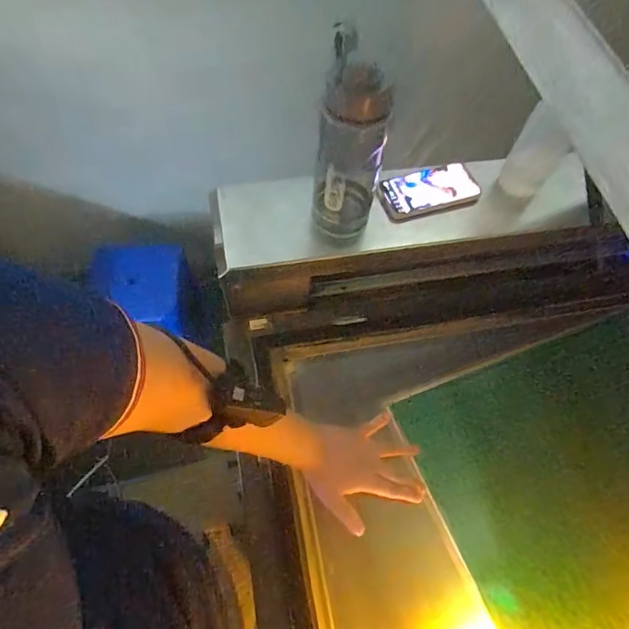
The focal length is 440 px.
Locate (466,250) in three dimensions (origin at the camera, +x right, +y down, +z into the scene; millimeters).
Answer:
(250, -106, 722)

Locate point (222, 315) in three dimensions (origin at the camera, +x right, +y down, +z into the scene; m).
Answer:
(-0.148, 0.002, 0.705)

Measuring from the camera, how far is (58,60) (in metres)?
0.88

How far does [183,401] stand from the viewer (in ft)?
1.24

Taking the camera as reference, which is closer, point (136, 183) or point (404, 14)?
point (404, 14)

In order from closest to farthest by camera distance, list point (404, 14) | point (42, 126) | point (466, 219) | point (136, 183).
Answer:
point (404, 14) < point (466, 219) < point (42, 126) < point (136, 183)

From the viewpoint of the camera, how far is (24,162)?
1.23 metres

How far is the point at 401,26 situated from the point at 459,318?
1.445 feet

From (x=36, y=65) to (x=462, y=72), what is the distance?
875mm

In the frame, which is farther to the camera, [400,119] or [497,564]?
[400,119]

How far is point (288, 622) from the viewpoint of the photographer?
0.58 metres

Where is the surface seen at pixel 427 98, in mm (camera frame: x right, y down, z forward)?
(182, -347, 704)

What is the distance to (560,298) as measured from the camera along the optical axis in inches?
29.99

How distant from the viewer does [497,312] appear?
75.3 centimetres

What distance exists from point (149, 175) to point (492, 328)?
1.11 meters

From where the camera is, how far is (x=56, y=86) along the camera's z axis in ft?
3.34

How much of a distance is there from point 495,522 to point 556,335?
326mm

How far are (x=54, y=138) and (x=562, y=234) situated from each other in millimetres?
1233

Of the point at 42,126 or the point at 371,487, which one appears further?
the point at 42,126

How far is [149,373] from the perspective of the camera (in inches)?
13.80

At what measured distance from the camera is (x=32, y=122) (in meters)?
1.10

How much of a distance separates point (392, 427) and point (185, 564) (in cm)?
35.0

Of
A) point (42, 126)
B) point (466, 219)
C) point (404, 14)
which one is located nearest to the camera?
point (404, 14)
